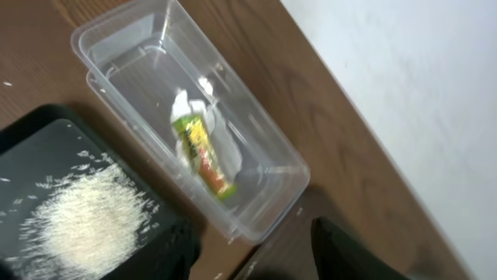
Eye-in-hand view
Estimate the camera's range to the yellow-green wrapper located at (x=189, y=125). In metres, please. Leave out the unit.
0.359
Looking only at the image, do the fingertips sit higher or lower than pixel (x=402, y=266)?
higher
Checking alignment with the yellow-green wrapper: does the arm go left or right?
left
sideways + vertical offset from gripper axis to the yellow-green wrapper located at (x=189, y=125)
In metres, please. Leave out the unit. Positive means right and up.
-0.087, -0.067
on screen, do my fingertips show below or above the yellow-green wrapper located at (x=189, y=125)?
below
